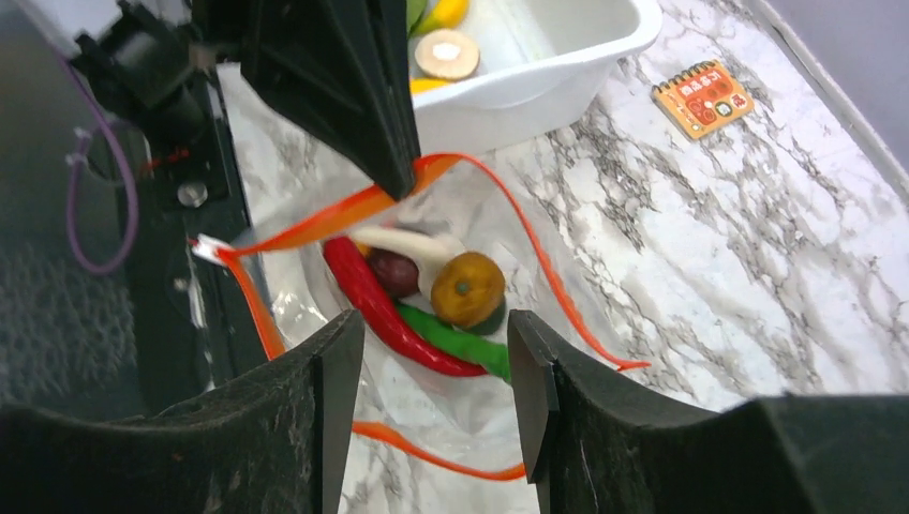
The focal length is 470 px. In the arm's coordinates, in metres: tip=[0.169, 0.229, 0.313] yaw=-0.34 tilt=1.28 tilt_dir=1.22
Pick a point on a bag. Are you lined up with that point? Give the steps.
Bag: at (456, 433)
Spot straight below the gripper: (434, 409)
Error right in the picture ≈ 0.020 m
Error up in the picture ≈ -0.021 m
Picture right, in the arm's axes = (cos(yaw), sin(yaw)) = (cos(-0.34), sin(-0.34)) = (0.943, -0.333)
Picture up, in the arm's axes = (-sin(yaw), cos(yaw)) = (0.333, 0.943)
Move = error right × picture right + error up × picture up = 0.020 × (0.943, -0.333) + (-0.021) × (0.333, 0.943) = (0.012, -0.026) m
Goal = tip + move = (0.169, 0.229) + (0.012, -0.026) = (0.181, 0.203) m
Distance to move = √(0.012² + (-0.026)²) = 0.029 m
Lined up (within 0.02 m)? 0.029 ≥ 0.02, so no
